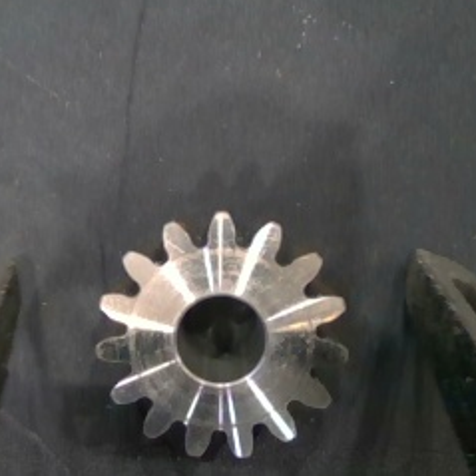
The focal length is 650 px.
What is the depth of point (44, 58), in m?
0.127
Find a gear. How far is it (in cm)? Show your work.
Pixel: (220, 345)
Opposite edges: (217, 430), (227, 213)
Size in the image = √((227 - 217)² + (430 - 213)²) = 217 px
Real size ≈ 3.8 cm
Depth = focal length × real size / size in the image = 650 × 3.8 / 217 = 11.4 cm
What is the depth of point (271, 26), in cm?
12.3
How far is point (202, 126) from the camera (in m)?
0.127
